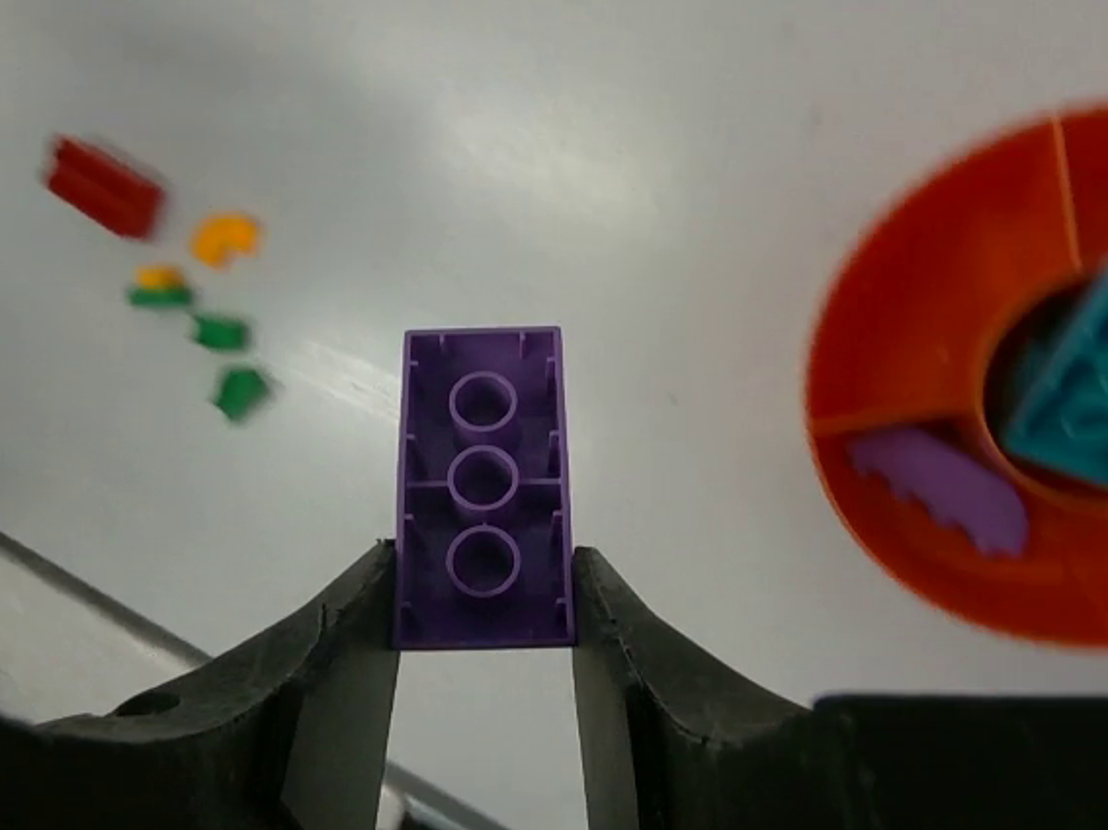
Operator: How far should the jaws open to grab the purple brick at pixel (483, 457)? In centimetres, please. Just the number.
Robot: 3.2
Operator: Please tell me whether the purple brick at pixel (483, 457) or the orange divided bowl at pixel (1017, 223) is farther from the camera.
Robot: orange divided bowl
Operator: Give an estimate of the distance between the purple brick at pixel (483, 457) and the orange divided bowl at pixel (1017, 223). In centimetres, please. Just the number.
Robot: 18.5
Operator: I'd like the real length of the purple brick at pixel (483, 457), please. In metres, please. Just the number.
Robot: 0.063
